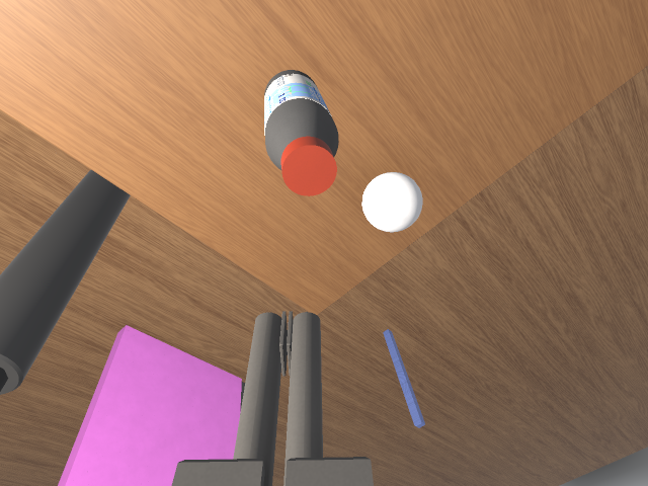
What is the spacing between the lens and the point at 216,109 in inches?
12.44

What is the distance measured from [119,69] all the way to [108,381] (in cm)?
148.8

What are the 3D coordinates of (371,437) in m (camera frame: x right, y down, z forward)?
(0.319, 1.321, 2.556)

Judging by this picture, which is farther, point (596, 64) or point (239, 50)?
point (596, 64)

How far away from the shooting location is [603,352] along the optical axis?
233.1 centimetres

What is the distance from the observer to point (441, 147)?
0.364m

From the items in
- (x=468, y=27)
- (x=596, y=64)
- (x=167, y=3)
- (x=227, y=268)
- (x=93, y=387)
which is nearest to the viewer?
(x=167, y=3)

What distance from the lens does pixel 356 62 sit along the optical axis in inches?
12.18

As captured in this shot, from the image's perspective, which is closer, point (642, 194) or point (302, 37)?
point (302, 37)

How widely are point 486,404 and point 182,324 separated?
2022mm

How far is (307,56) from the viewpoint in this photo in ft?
0.990

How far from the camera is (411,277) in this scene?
1.734m

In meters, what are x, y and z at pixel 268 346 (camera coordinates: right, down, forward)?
(-0.017, 0.033, 0.119)

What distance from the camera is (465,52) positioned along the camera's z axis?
1.038 feet

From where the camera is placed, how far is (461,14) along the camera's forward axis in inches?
11.79

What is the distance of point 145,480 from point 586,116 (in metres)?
2.048

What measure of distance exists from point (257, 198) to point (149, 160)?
0.331 ft

